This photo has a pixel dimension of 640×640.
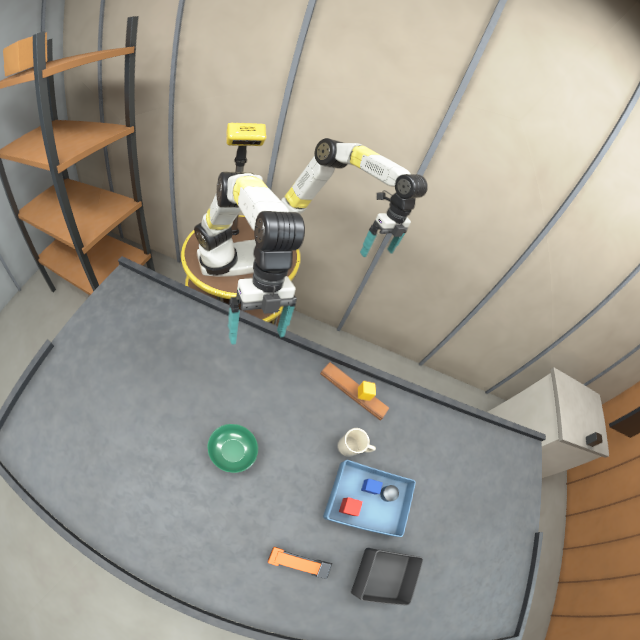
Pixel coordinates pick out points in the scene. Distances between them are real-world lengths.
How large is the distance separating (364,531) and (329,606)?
0.279m

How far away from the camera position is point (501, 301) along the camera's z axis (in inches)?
65.04

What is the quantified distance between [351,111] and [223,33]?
2.676ft

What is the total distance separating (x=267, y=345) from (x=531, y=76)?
162.1 centimetres

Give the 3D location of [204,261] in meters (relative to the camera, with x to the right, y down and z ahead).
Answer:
(-0.480, -0.243, 1.149)

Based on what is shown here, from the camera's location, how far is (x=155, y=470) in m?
0.715

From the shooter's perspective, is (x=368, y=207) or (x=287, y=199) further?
(x=368, y=207)

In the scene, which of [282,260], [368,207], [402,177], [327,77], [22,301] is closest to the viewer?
[282,260]

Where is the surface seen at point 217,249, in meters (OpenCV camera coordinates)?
(-0.416, -0.286, 1.127)

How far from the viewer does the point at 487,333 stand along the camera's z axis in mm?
1883

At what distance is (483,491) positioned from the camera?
0.911 metres

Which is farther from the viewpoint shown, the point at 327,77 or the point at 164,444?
the point at 327,77

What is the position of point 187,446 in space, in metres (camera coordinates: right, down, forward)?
(-0.408, 0.389, 0.790)

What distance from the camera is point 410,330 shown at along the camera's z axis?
2119 millimetres

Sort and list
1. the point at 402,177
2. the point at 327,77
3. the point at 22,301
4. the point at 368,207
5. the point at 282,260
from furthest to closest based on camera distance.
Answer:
the point at 22,301 > the point at 368,207 > the point at 327,77 > the point at 402,177 > the point at 282,260

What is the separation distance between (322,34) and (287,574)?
6.679ft

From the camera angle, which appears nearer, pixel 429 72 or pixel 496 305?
pixel 429 72

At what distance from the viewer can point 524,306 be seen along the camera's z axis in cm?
160.7

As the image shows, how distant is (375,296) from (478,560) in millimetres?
1657

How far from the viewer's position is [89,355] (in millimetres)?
844

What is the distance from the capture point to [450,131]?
1.072 meters

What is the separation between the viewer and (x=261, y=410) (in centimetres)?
92.7

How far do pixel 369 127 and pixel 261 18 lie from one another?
0.796m
